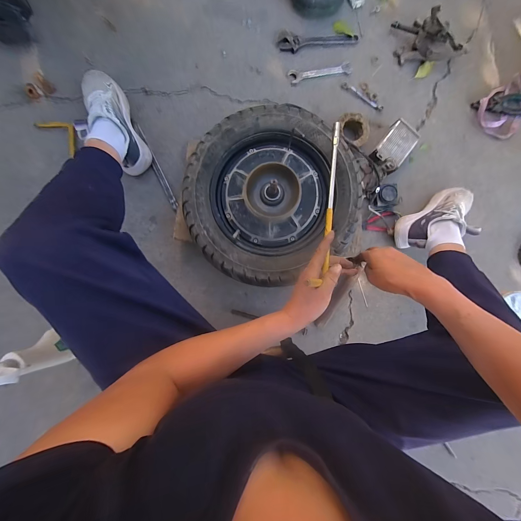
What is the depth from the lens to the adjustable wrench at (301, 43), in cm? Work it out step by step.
Edge pixels: (277, 38), (357, 42)
True size across the line of sight ~ 23.7 cm
Size in the image = sqrt((357 - 277)**2 + (42 - 38)**2) = 80 px
Focal length ~ 240 px
Depth = focal length * true size / size in the image = 240 * 23.7 / 80 = 71.1 cm
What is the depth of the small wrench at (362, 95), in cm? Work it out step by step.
Edge pixels: (342, 83), (383, 109)
True size across the line of sight ~ 14.6 cm
Size in the image = sqrt((383 - 342)**2 + (109 - 83)**2) = 49 px
Depth = focal length * true size / size in the image = 240 * 14.6 / 49 = 71.5 cm
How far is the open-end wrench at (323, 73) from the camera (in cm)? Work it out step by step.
Edge pixels: (289, 78), (350, 66)
True size across the line of sight ~ 18.6 cm
Size in the image = sqrt((350 - 289)**2 + (78 - 66)**2) = 62 px
Depth = focal length * true size / size in the image = 240 * 18.6 / 62 = 72.0 cm
